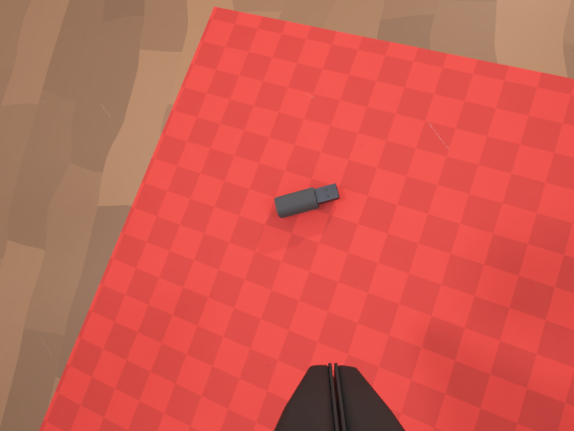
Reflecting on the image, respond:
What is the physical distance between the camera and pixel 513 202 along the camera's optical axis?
0.678ft

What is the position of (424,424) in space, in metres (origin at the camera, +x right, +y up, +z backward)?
(0.066, -0.099, -0.196)

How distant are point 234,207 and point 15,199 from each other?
15.2 cm

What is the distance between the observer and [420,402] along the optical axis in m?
0.20

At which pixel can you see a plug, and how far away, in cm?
[305,200], 21.7 cm

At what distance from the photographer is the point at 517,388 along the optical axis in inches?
7.52

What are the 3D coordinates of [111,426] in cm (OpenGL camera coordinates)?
(-9.6, -11.6, -22.9)

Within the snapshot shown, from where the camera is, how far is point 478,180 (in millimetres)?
212

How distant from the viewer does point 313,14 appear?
252mm

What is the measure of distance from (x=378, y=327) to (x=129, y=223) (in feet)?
0.51

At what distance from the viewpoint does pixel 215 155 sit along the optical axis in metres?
0.25

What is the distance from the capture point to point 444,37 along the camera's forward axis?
23.2cm

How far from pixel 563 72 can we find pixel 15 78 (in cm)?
34.6

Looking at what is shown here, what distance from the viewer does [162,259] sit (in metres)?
0.24

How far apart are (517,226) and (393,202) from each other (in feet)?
0.20
